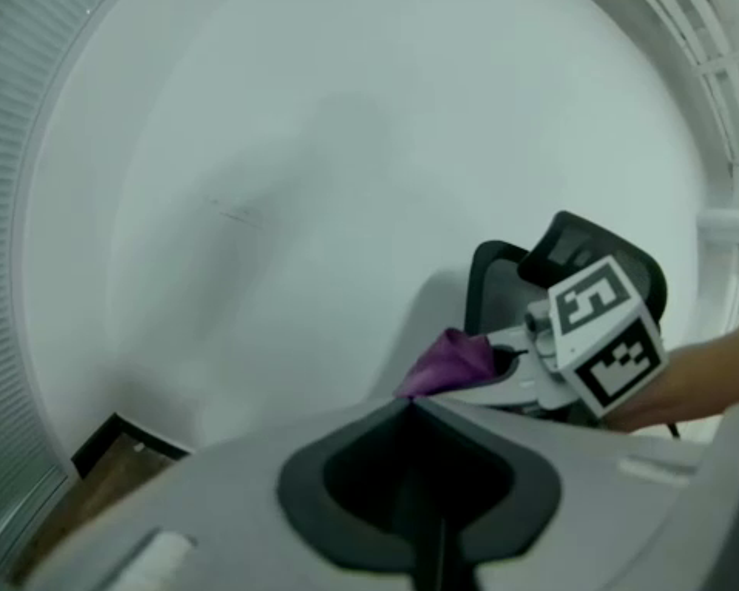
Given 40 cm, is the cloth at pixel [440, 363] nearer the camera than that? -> yes
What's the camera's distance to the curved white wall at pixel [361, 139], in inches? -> 20.0 in from the camera.
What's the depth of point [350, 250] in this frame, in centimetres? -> 55.9 cm or so.
